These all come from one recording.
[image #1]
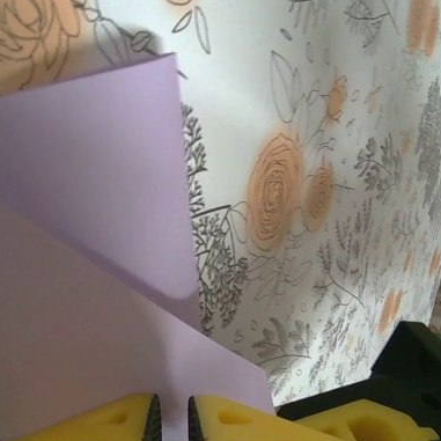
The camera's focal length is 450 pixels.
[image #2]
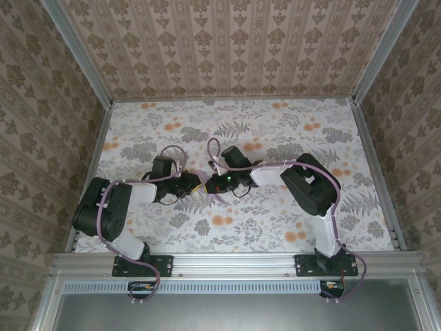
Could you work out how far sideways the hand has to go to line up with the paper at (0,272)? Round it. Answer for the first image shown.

Left: 3 centimetres

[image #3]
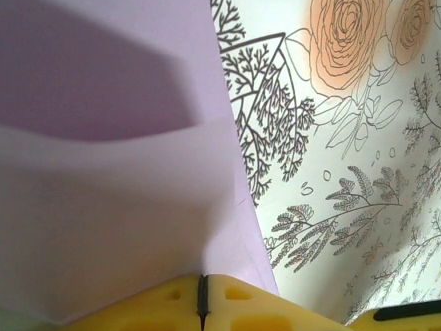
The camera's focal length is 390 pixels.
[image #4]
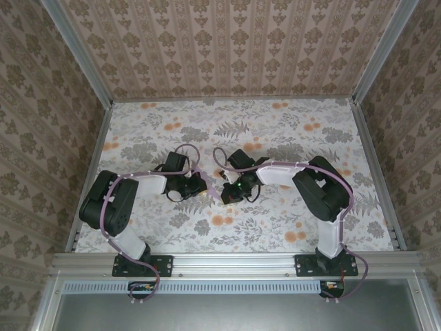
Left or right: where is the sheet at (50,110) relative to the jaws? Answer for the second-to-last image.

Left

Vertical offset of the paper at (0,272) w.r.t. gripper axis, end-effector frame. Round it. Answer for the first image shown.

Up: 4 centimetres

